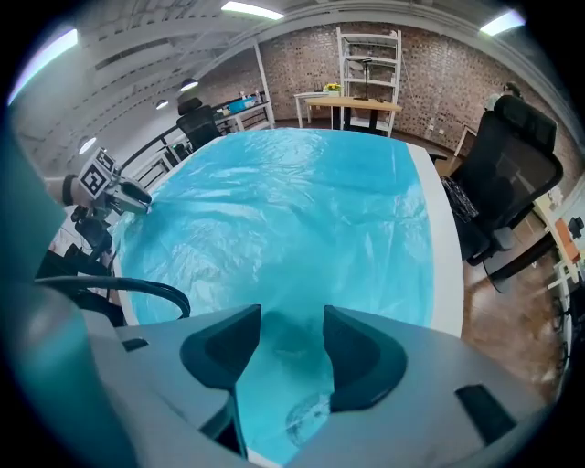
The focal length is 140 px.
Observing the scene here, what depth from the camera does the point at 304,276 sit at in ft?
0.411

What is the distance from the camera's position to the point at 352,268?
120mm

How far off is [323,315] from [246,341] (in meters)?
0.062

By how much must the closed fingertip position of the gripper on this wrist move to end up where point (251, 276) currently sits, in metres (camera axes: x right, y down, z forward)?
(-0.035, -0.013, 0.028)

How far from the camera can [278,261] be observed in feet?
0.453

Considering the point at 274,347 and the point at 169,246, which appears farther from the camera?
the point at 169,246

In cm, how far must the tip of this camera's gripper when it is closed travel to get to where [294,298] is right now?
1.2

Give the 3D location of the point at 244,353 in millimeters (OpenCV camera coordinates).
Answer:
(-33, 78, 73)

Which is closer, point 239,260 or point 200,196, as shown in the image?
point 239,260

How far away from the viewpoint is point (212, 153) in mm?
375

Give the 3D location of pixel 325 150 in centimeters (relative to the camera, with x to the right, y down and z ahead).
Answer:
(6.7, -18.1, 25.7)

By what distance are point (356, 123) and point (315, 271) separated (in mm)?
3350

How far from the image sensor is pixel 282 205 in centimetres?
18.3

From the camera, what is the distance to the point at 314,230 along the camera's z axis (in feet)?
0.497

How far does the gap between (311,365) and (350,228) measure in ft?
0.441

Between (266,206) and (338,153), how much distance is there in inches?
7.35

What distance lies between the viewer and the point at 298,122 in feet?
9.964

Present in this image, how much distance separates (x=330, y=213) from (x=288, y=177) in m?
0.104

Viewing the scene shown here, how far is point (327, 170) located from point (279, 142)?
20.0 cm

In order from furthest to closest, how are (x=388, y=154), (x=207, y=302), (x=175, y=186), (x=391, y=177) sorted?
(x=175, y=186), (x=388, y=154), (x=391, y=177), (x=207, y=302)

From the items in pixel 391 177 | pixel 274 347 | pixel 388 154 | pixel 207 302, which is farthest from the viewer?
pixel 388 154

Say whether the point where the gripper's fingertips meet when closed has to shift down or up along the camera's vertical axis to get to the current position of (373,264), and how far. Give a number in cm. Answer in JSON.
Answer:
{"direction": "up", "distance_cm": 2.7}

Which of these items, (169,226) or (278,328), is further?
(169,226)

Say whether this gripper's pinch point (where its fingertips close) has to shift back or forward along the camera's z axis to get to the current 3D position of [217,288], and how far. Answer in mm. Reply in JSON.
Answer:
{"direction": "forward", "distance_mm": 26}

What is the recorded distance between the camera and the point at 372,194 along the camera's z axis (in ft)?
0.550

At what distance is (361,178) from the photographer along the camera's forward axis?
19.0cm

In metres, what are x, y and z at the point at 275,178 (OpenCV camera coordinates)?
(-0.031, -0.099, 0.224)
